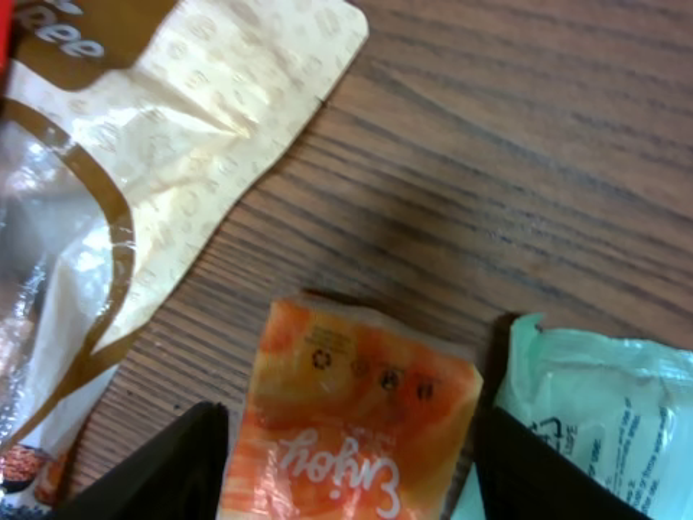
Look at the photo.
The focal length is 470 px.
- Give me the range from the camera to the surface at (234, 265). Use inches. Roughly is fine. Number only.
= 5
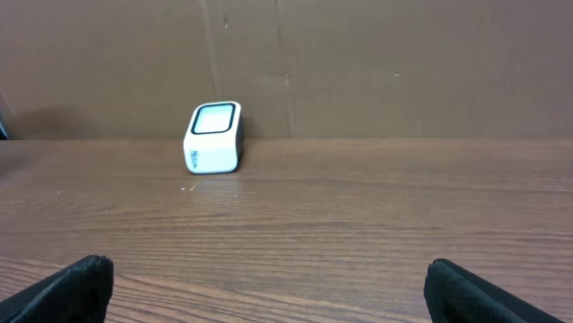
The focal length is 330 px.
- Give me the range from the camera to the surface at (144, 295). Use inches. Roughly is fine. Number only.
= 13
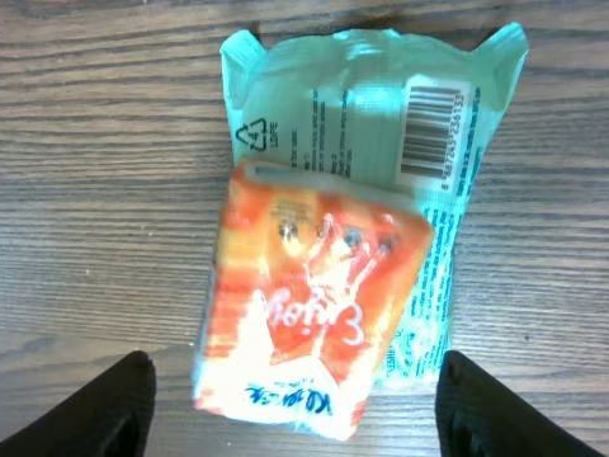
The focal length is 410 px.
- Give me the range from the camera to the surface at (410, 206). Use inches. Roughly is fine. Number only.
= 4
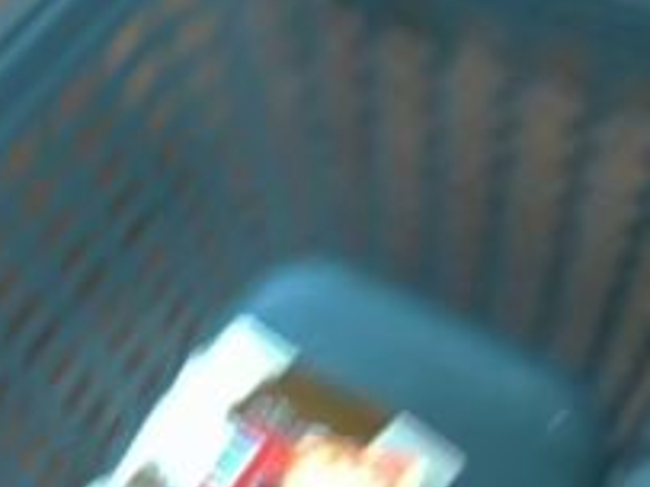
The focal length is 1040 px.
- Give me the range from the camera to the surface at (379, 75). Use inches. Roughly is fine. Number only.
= 19
